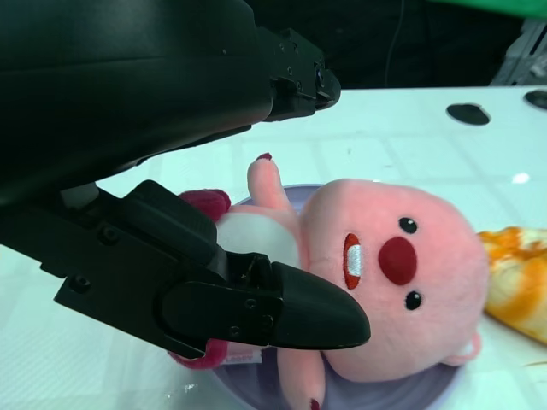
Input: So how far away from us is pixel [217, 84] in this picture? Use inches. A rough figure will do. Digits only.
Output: 3
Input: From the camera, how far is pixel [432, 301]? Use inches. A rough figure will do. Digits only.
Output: 6
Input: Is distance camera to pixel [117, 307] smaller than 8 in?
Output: yes
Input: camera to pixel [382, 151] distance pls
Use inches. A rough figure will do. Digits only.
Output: 16
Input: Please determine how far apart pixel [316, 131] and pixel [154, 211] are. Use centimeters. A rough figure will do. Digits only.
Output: 36
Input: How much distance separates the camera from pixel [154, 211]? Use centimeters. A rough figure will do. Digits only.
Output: 9
